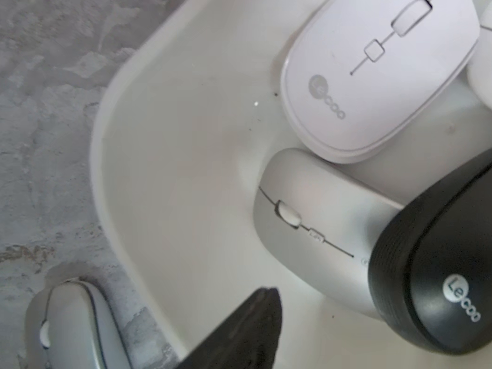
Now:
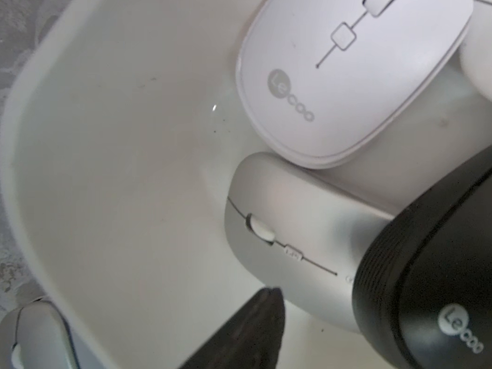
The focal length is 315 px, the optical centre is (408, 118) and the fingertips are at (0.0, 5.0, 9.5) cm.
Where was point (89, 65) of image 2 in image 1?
[178, 62]
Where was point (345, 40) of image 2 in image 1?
[376, 54]
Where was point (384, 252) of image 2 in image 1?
[398, 231]
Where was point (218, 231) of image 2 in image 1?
[246, 218]
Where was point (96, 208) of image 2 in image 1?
[158, 183]
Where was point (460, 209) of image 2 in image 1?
[462, 197]
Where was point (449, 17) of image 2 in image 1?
[460, 39]
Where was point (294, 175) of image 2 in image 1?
[321, 168]
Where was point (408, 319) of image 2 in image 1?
[418, 284]
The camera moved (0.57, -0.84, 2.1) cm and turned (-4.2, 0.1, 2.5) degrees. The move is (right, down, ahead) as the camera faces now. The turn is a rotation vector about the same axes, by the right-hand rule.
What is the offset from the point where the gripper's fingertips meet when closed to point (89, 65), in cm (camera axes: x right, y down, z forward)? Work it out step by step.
Same point in image 1: (178, 62)
Lens distortion: small
Corrected for the turn = (178, 62) rotated by (4.2, -0.1, -2.5) degrees = (171, 48)
Shift in x = 171 − 89 = 82 px
Pixels from centre = 171 − 408 = -237 px
Depth = (focal length × move right − pixels from centre × move ahead) ÷ shift = (315 × 0.57 − (-237) × 2.1) ÷ 82 = (179.55 − (-497.7)) ÷ 82 = 677.25 ÷ 82 = 8.3 cm
Right of the camera = (x − centre x) × depth ÷ focal length = (89 − 408) × 8.3 ÷ 315 = -8.4 cm
Down from the camera = (y − centre y) × depth ÷ focal length = (65 − 118) × 8.3 ÷ 315 = -1.4 cm
From the fingertips = (right, down, depth) − fingertips = (-8.4, -1.4, 8.3) − (0.0, 5.0, 9.5) = (-8.4, -6.4, -1.2) cm
If I closed now, would that point be between the fingertips? no
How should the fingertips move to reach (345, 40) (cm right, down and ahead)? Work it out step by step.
Same point in image 1: (376, 54)
Lens distortion: small
Corrected for the turn = (376, 54) rotated by (4.2, -0.1, -2.5) degrees = (372, 31)
Shift in x = 372 − 345 = 27 px
Pixels from centre = 372 − 408 = -36 px
Depth = (focal length × move right − pixels from centre × move ahead) ÷ shift = (315 × 0.57 − (-36) × 2.1) ÷ 27 = (179.55 − (-75.6)) ÷ 27 = 255.15 ÷ 27 = 9.5 cm
Right of the camera = (x − centre x) × depth ÷ focal length = (345 − 408) × 9.5 ÷ 315 = -1.9 cm
Down from the camera = (y − centre y) × depth ÷ focal length = (40 − 118) × 9.5 ÷ 315 = -2.4 cm
From the fingertips = (right, down, depth) − fingertips = (-1.9, -2.4, 9.5) − (0.0, 5.0, 9.5) = (-1.9, -7.4, 0.0) cm
If I closed now, would that point be between the fingertips? no
